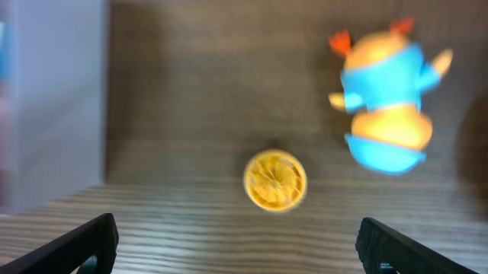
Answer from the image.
Measured from the camera, the yellow round slice near 275,176 is 0.203 m away.
For the yellow round slice near 275,176, the width is 0.052 m.
